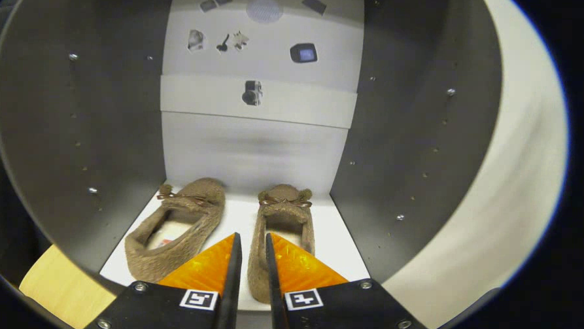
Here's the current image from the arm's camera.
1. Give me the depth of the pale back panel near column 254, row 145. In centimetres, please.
36.8cm.
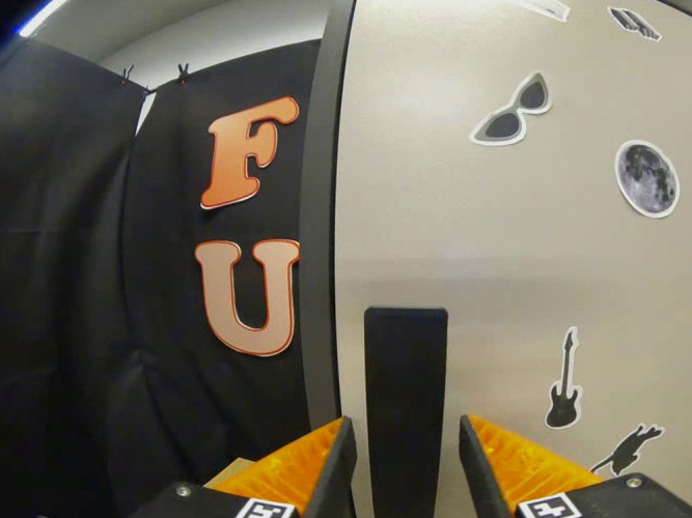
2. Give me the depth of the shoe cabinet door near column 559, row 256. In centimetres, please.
12.9cm.
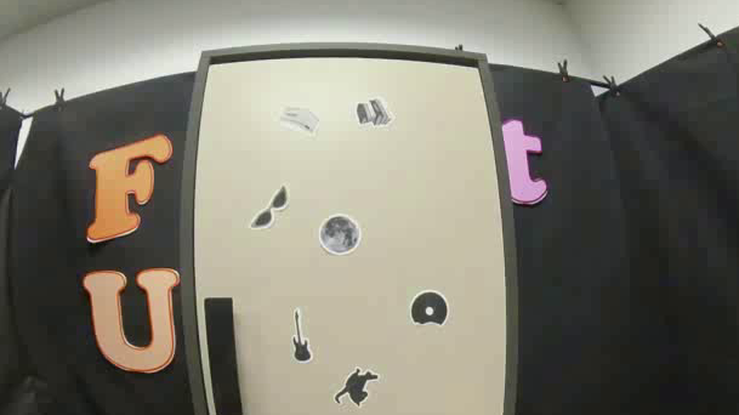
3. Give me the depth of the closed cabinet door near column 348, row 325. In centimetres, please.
38.3cm.
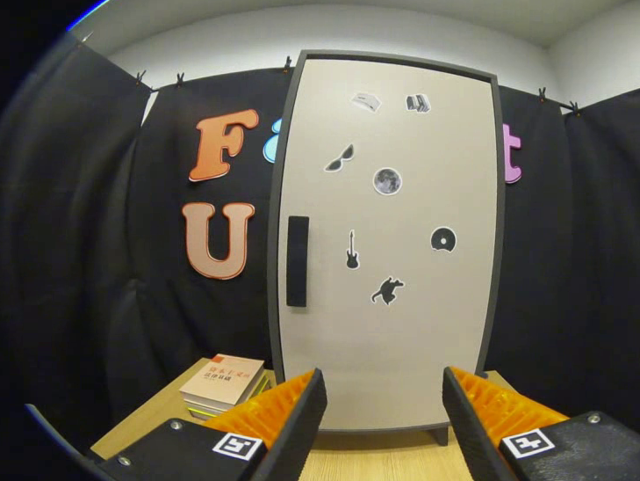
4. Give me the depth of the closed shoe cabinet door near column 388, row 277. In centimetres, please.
34.5cm.
